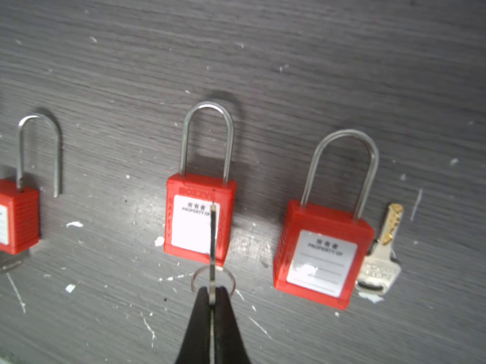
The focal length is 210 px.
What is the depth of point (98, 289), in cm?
18.0
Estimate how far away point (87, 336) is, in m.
0.196
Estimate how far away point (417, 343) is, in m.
0.127
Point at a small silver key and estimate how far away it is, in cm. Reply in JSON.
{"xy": [379, 273], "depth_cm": 12.1}
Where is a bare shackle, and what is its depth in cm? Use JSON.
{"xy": [353, 133], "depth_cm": 10.4}
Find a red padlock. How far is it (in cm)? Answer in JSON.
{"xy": [326, 236], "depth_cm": 10.7}
